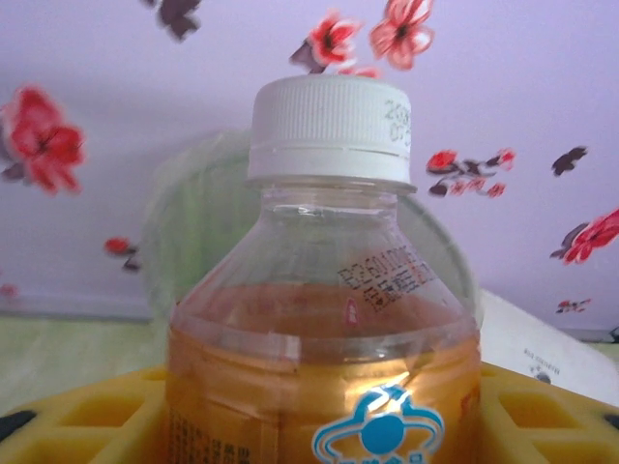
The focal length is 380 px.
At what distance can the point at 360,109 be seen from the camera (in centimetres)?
7.8

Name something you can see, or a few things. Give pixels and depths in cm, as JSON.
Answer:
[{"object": "orange-filled bottle", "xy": [329, 319], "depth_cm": 6.3}]

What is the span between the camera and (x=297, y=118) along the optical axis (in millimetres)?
79

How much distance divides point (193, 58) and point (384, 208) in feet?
1.03

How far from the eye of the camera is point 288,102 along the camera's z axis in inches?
3.17

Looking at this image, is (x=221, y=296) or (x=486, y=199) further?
(x=486, y=199)

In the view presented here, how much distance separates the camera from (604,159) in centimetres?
46.3

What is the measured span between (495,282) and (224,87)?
510 mm

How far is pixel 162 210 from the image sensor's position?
11.24 inches

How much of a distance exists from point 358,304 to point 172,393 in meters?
0.04

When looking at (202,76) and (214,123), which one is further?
(214,123)

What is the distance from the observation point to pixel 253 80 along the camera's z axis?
1.161 ft

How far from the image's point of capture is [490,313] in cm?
56.6

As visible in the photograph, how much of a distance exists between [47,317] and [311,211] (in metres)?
0.55

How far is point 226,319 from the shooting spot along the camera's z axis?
6.6 cm

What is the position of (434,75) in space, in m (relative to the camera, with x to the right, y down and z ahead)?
(0.122, -0.152, 0.369)

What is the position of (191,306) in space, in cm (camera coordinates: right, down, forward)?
(-2.2, 1.4, 7.2)

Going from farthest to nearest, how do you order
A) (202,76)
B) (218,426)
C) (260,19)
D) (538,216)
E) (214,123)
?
(538,216) > (214,123) > (202,76) > (260,19) > (218,426)
